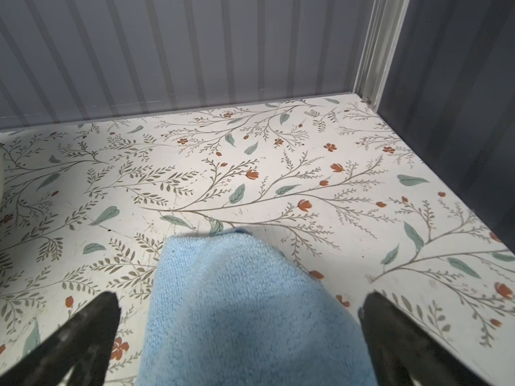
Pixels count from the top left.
Question: Please state the horizontal and vertical adjustment that aligns the gripper's axis with the light blue cloth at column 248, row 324.
Answer: Needs 0.1 in right and 1.9 in down to point at the light blue cloth.

Question: Tell me the along-axis distance from the gripper's tips to the light blue cloth.
Answer: Estimated 1.0 in.

